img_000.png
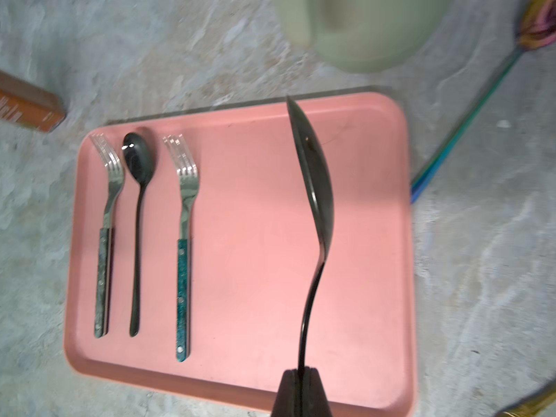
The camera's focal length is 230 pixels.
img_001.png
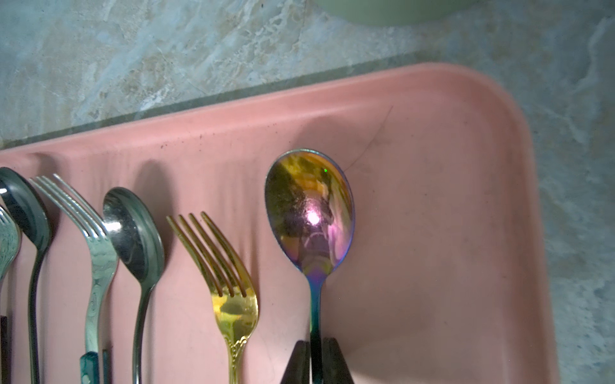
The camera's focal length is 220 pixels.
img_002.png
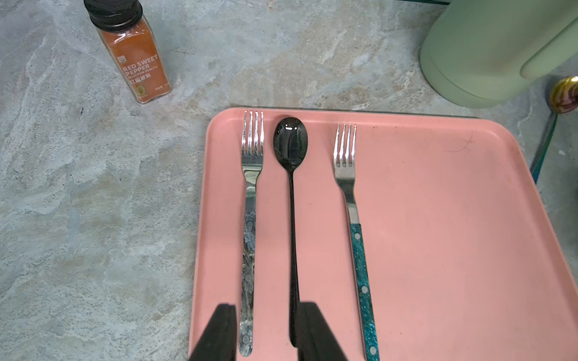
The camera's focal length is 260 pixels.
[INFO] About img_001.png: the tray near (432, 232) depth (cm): 8.4
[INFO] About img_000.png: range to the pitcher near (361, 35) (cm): 19.3
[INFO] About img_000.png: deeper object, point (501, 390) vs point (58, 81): point (58, 81)
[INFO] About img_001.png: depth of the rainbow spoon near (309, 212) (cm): 9.0
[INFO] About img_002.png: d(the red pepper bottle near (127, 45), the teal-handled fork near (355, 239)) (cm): 27.8
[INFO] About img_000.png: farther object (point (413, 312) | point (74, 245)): point (74, 245)
